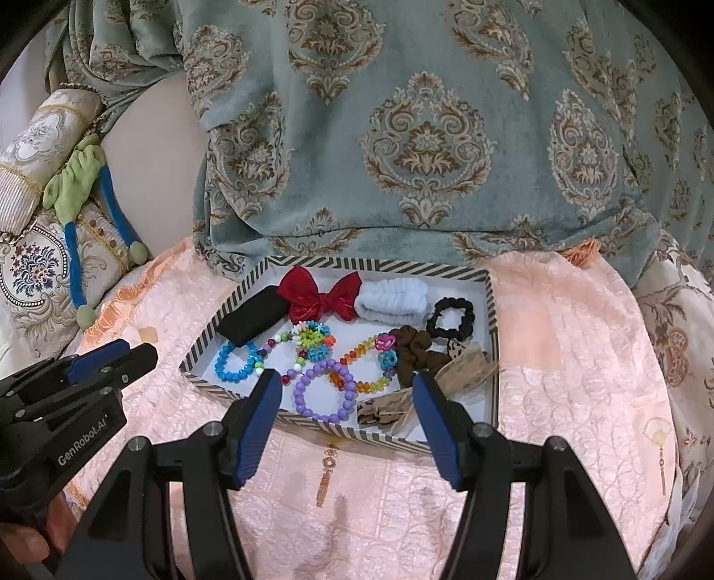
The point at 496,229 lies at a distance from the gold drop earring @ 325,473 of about 40.8 cm.
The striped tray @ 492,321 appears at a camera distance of 26.1 cm.
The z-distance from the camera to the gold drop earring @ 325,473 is 20.7 cm.
